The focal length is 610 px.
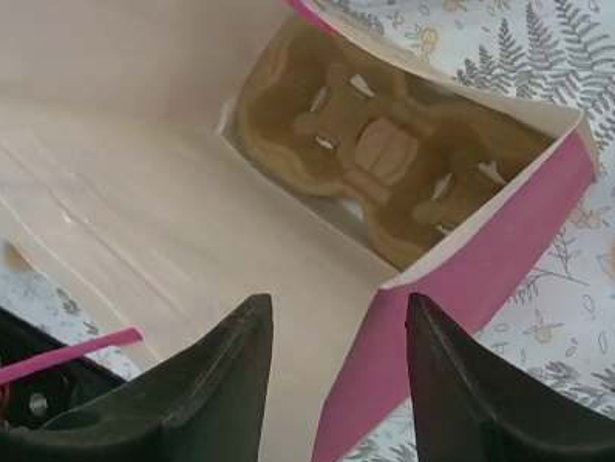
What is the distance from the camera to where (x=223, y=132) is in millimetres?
402

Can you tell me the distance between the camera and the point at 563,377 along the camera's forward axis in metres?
0.366

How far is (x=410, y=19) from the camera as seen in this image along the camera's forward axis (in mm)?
403

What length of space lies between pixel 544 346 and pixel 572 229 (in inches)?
2.96

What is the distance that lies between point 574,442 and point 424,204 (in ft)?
1.062

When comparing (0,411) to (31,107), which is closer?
(31,107)

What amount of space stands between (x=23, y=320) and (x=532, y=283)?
44.0 centimetres

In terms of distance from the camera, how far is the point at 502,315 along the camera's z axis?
1.246 feet

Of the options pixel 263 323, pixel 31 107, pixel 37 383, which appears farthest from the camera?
pixel 37 383

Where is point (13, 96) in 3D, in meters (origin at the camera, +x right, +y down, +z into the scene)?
(-0.115, -0.053, 0.244)

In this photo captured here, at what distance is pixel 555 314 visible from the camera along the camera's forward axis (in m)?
0.367

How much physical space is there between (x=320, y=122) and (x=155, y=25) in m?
0.142

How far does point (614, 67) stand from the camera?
0.351m

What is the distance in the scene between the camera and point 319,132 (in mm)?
408

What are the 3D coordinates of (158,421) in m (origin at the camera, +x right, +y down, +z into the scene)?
(-0.018, 0.023, 0.075)

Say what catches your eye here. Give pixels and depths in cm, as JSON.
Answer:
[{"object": "cardboard cup carrier", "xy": [373, 155], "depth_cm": 38.8}]

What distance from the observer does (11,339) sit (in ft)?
1.832

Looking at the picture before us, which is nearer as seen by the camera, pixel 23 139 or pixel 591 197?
pixel 23 139
